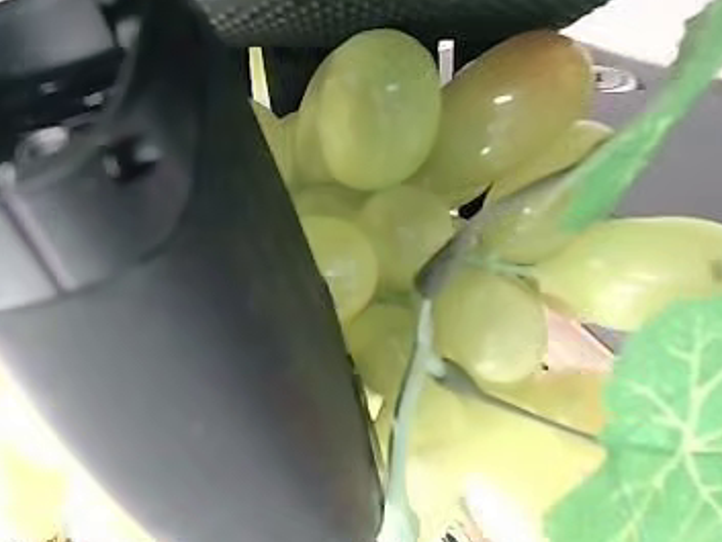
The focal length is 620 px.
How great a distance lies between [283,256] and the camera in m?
0.068

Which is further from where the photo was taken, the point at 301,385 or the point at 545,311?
the point at 545,311

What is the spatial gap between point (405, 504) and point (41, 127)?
0.078m

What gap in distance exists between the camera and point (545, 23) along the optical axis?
0.339 feet

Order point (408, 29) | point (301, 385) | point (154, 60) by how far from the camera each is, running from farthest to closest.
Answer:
point (408, 29) → point (301, 385) → point (154, 60)

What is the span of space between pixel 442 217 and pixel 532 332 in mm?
25

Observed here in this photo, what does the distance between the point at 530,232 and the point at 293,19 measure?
5.3 centimetres

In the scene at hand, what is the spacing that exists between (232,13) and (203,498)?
67 millimetres

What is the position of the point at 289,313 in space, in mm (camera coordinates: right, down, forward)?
(-8, 5, 70)

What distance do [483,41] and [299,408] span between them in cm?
7.2

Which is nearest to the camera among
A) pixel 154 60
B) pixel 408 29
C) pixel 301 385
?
pixel 154 60

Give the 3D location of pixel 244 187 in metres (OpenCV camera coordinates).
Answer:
(-0.012, -0.008, 0.061)

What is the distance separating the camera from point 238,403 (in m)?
0.066

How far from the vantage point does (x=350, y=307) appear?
10.5 centimetres

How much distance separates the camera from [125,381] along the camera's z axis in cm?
5.8

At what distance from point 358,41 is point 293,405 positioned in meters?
0.057

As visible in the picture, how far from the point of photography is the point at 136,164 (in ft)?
0.165

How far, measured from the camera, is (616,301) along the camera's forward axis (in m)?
0.109

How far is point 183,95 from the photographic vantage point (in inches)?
2.08

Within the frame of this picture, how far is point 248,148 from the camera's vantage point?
0.061 m

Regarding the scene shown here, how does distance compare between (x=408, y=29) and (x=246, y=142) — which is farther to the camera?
(x=408, y=29)

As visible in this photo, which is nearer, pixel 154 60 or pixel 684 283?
pixel 154 60

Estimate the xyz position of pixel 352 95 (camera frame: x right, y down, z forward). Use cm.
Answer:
(-0.1, -2.8, 9.7)
